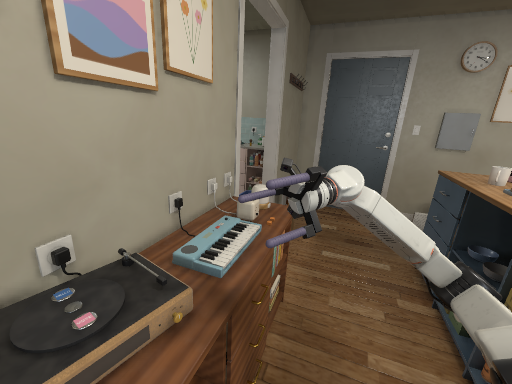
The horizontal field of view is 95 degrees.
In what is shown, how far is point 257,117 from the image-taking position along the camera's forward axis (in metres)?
3.666

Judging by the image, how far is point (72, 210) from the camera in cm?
66.0

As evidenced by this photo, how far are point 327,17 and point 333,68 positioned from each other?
57.0 cm

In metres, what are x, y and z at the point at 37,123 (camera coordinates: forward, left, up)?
(0.556, 0.514, 0.161)

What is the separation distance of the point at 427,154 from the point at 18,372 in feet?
12.280

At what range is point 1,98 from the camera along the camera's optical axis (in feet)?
1.617

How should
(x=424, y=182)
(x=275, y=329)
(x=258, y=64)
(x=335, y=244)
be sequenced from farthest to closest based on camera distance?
(x=258, y=64), (x=424, y=182), (x=335, y=244), (x=275, y=329)

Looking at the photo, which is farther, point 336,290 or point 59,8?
point 336,290

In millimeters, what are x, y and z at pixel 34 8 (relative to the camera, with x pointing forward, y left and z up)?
(520, 488, 404)

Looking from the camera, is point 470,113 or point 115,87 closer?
point 115,87

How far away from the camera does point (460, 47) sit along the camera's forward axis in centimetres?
263.2

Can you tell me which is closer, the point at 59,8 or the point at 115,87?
the point at 59,8

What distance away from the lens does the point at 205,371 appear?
77.7 cm

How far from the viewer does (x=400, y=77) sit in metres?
2.895

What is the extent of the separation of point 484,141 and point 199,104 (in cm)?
337.4

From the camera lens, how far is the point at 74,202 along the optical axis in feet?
2.170

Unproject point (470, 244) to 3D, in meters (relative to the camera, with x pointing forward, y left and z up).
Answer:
(1.505, -1.367, -0.335)

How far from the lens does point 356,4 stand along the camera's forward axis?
2.496 m

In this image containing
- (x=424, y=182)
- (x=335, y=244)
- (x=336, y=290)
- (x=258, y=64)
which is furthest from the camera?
(x=258, y=64)

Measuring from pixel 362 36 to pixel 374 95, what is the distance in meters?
0.724

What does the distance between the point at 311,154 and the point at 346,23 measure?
167.5 centimetres

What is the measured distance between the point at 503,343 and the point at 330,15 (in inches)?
133.84

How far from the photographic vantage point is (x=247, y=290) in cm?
79.1
